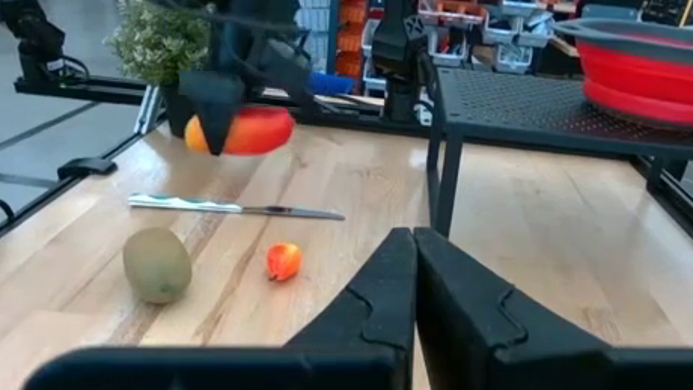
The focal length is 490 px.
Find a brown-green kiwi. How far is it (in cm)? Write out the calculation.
Pixel: (157, 264)
Endpoints: (157, 228), (157, 303)
Apparent size = 303 - 228 = 75 px
Actual size ~ 5.9 cm
Distance from the camera = focal length * actual size / apparent size = 490 * 5.9 / 75 = 38.5 cm
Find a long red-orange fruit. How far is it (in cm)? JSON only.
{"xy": [261, 130], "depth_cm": 52.4}
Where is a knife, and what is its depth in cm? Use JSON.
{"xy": [140, 199], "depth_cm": 51.7}
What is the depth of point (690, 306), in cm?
44.1
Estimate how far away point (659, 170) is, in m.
0.657
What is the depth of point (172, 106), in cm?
66.2
